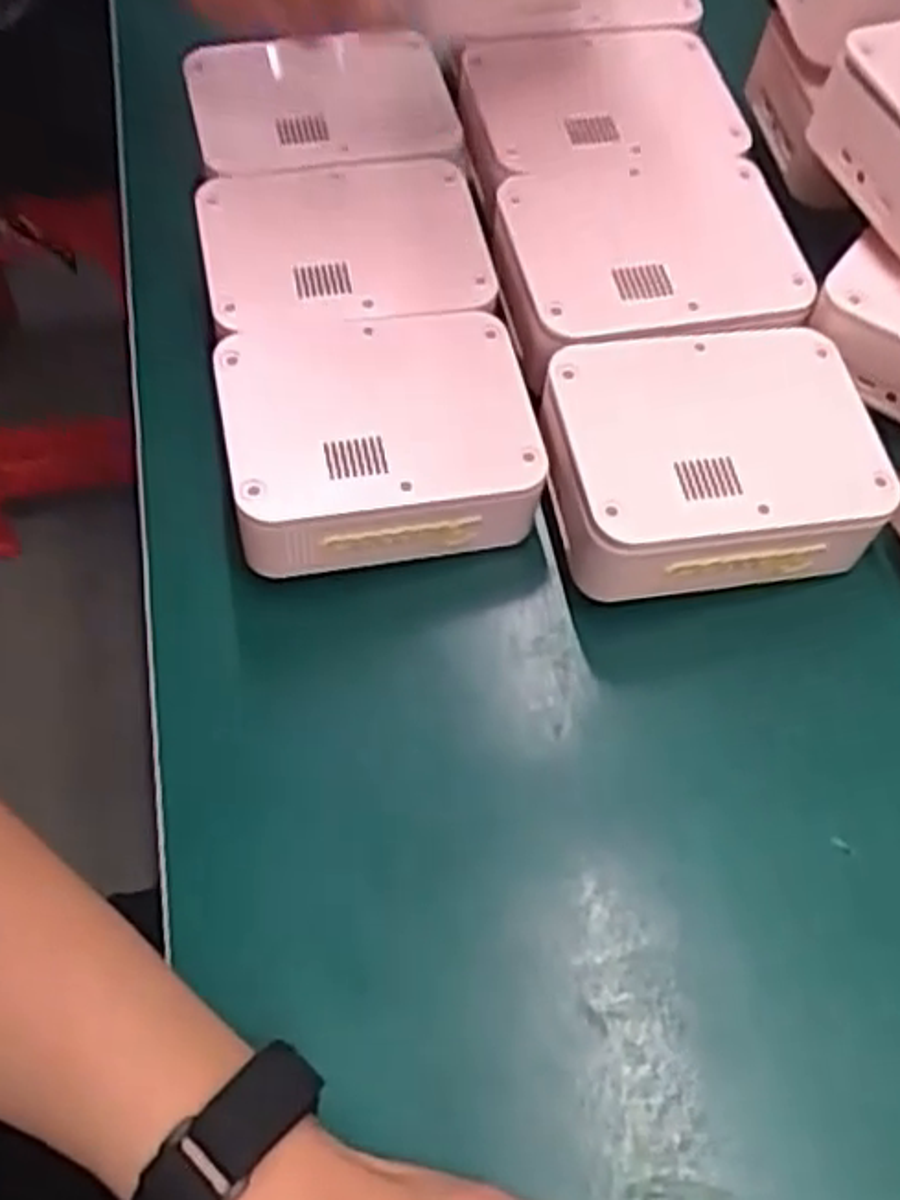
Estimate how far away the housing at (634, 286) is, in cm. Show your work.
Edges: (501, 294), (785, 218)
Real span ≈ 13.7 cm
Apparent span = √((785 - 501)² + (294 - 218)²) = 294 px
Focal length ≈ 1140 px
Distance = focal length × real span / apparent span = 1140 × 13.7 / 294 = 53.1 cm
